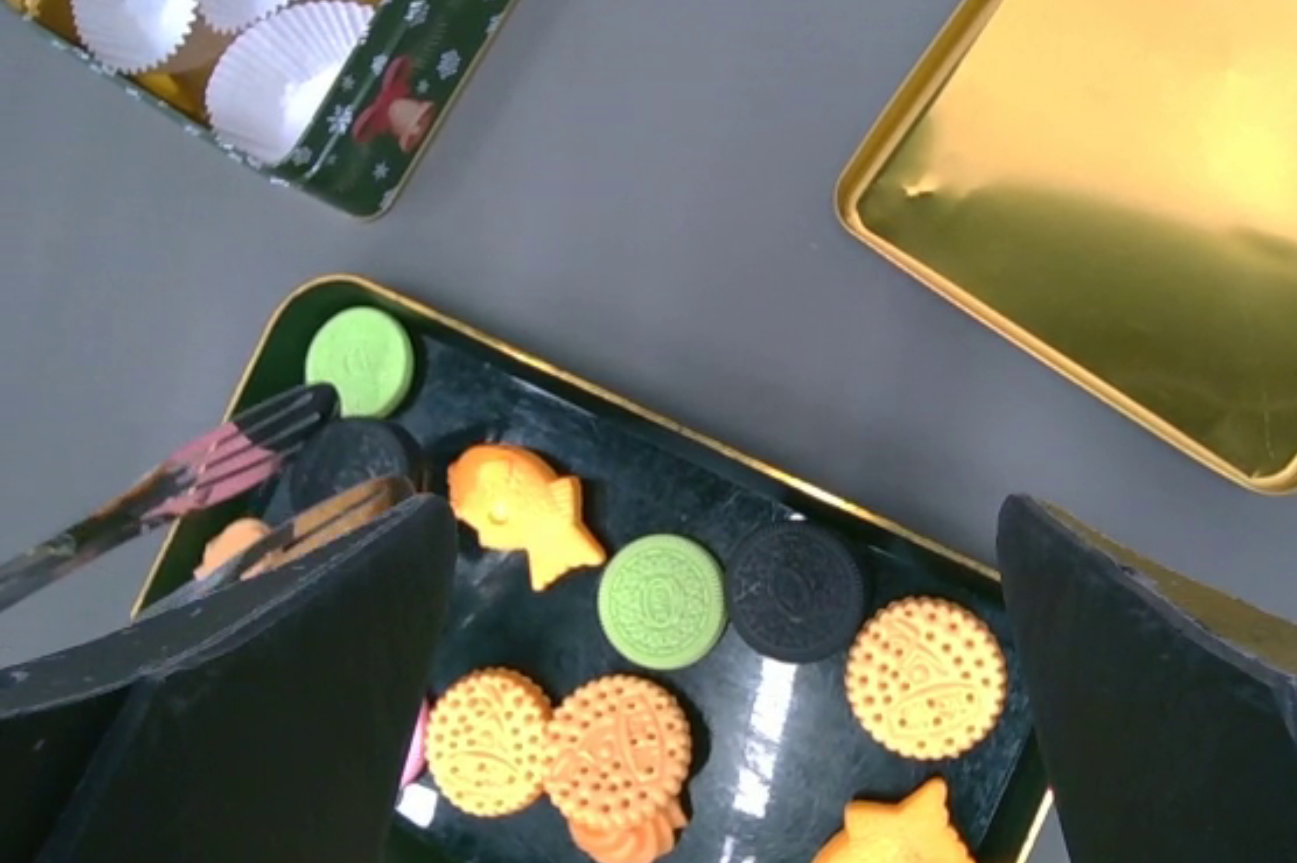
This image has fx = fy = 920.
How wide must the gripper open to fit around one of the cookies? 0.048 meters.
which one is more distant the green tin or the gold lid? The green tin.
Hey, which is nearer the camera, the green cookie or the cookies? The cookies.
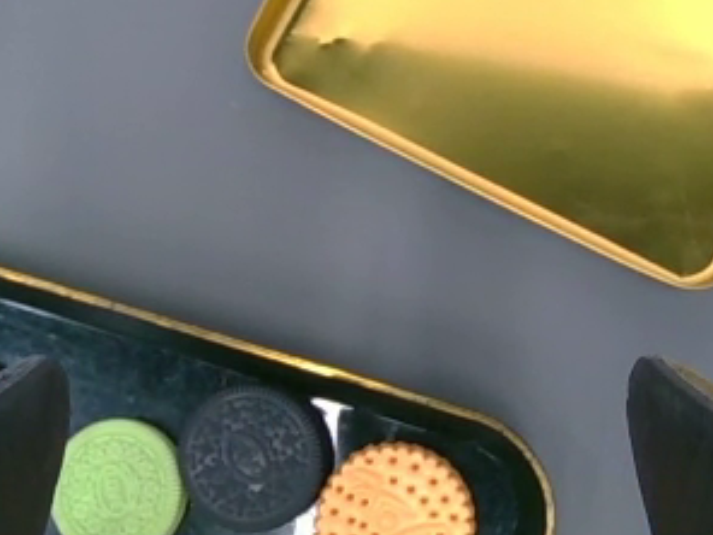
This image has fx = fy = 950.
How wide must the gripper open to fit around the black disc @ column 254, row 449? 0.046 meters.
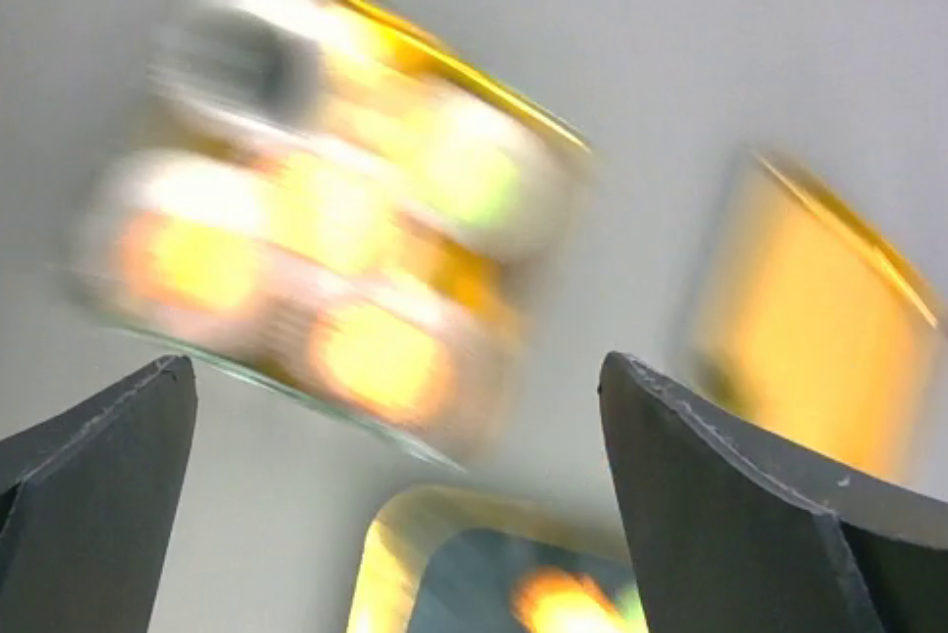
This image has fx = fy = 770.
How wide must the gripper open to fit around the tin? 0.221 meters.
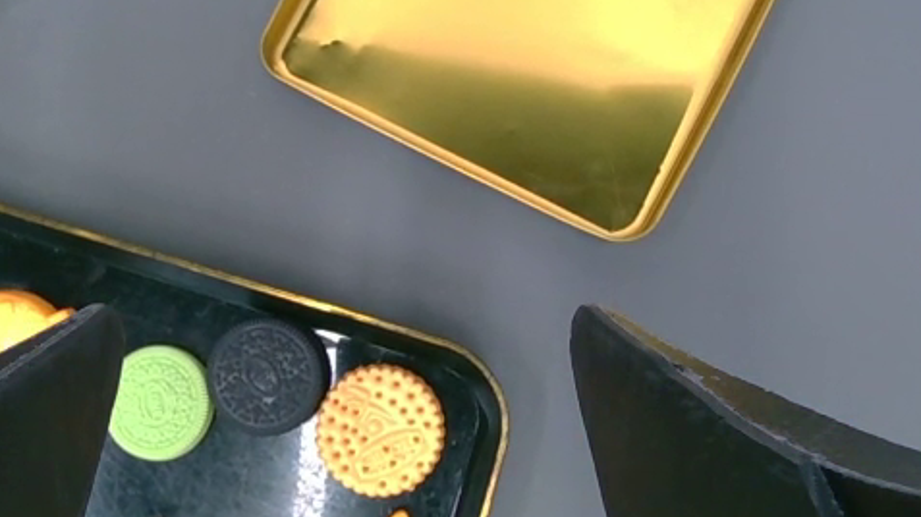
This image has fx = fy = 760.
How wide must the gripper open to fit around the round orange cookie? 0.047 meters.
